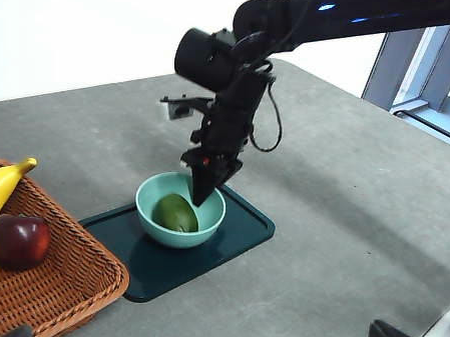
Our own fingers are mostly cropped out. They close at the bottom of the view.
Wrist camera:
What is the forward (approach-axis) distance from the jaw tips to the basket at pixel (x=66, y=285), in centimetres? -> Close to 37.1 cm.
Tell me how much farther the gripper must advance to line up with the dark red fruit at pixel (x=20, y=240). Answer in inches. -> Close to 14.2 in.
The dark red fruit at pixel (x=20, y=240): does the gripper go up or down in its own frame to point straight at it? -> You'd move down.
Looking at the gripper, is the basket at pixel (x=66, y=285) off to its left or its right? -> Going by the photo, left.
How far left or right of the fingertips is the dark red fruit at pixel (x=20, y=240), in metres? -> 0.202 m to the left, approximately.
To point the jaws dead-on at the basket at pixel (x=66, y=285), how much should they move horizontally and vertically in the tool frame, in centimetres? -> Go 16.1 cm to the left and 18.1 cm down.
